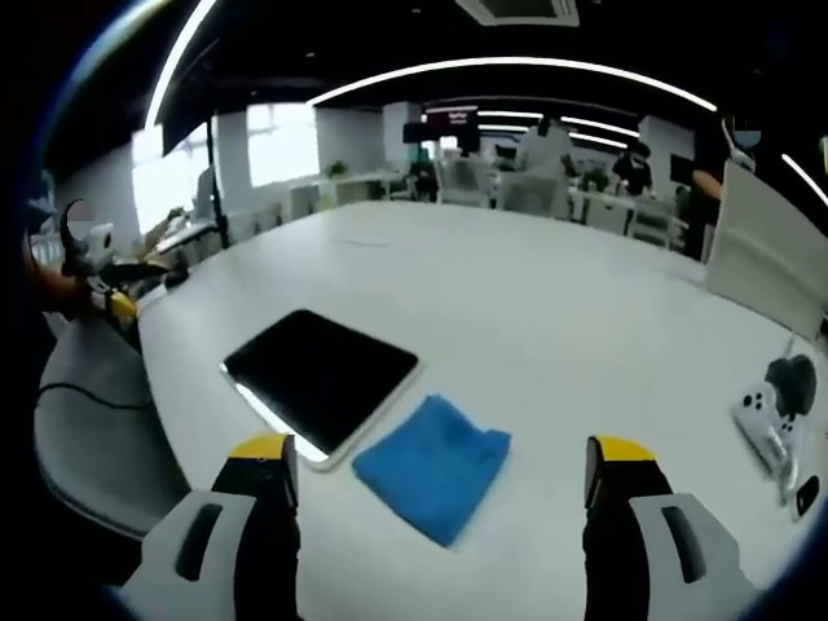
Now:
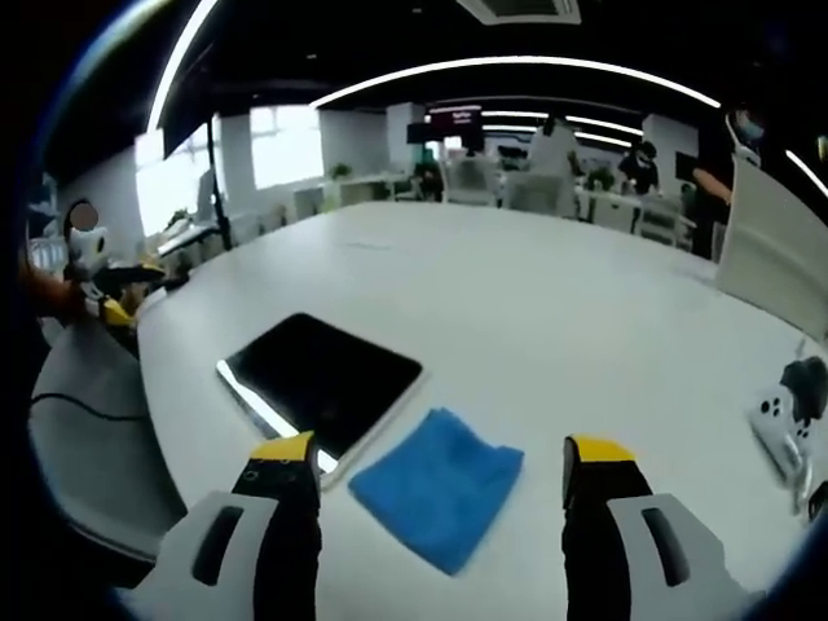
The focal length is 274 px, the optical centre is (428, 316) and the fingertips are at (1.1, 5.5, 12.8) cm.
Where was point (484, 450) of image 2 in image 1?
[475, 434]
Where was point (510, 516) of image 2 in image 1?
[499, 493]
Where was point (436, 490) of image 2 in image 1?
[432, 469]
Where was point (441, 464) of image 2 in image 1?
[437, 445]
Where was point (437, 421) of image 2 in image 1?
[434, 406]
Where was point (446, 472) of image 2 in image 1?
[442, 452]
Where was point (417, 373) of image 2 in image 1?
[413, 364]
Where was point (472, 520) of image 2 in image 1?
[465, 496]
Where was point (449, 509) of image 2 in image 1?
[443, 486]
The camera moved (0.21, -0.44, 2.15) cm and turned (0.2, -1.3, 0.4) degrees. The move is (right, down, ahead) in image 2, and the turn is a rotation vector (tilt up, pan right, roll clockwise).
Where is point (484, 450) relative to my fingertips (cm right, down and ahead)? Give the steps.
Match in image 1: (475, 434)
Lens distortion: too large to triangulate
Estimated depth: about 18.3 cm
Right of the camera: about 4.1 cm
Down from the camera: about 10.0 cm
From the fingertips = (right, down, depth) - fingertips = (4.1, 10.0, 18.3) - (1.1, 5.5, 12.8) = (3.0, 4.5, 5.5) cm
Between the fingers? no
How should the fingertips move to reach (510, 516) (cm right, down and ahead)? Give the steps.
Match in image 1: (499, 493)
Lens distortion: too large to triangulate
Estimated depth: about 14.5 cm
Right of the camera: about 5.6 cm
Down from the camera: about 13.8 cm
From the fingertips = (right, down, depth) - fingertips = (5.6, 13.8, 14.5) - (1.1, 5.5, 12.8) = (4.5, 8.3, 1.7) cm
Between the fingers? no
